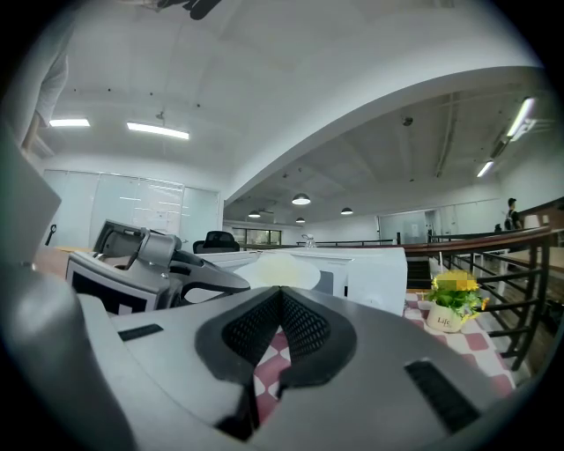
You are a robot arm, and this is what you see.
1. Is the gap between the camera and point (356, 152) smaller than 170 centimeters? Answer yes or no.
No.
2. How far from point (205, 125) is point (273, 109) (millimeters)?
Around 1697 millimeters, point to point.
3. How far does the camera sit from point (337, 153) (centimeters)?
About 299.9 centimeters.
